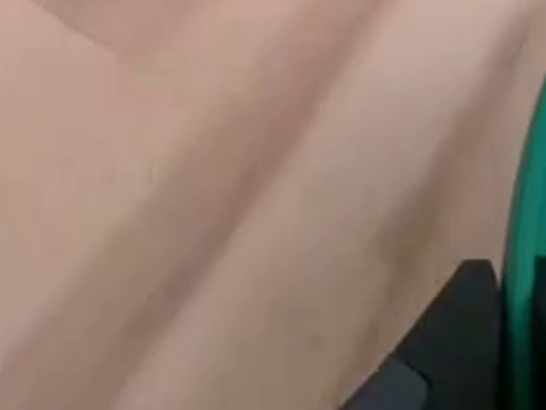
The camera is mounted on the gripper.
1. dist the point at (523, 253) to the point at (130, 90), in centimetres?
15.1 centimetres
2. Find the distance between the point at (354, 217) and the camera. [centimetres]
22.4 centimetres
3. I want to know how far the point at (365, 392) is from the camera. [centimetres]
6.7 centimetres
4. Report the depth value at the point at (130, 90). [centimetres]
22.2 centimetres
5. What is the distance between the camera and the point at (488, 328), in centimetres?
7.8 centimetres
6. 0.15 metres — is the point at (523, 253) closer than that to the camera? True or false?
true
